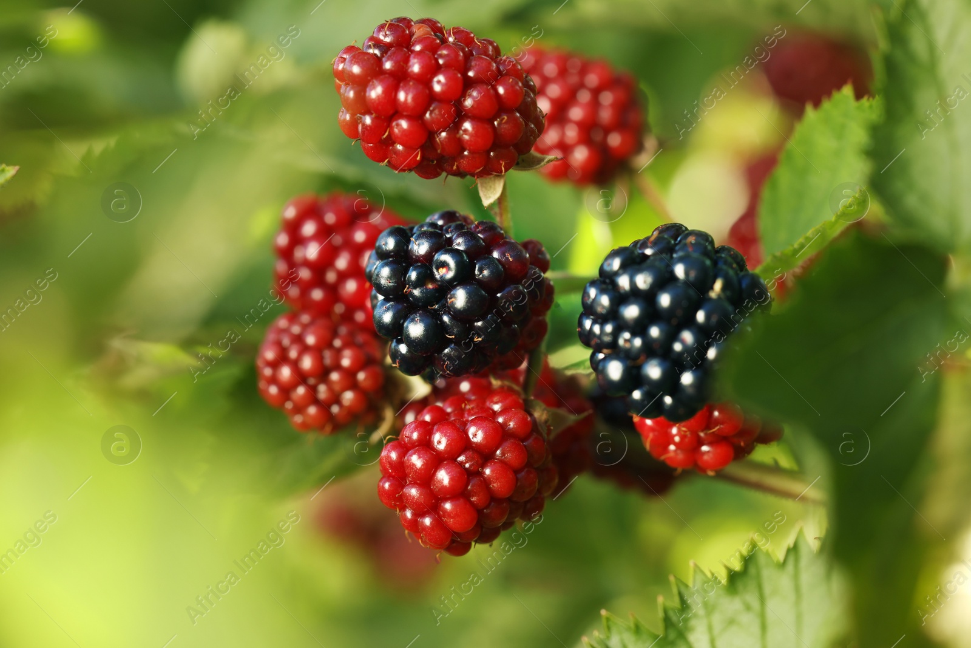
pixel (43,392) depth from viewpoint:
15.0 centimetres
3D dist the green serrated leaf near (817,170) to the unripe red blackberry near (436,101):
4.7 centimetres
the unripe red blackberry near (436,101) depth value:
9.8 centimetres
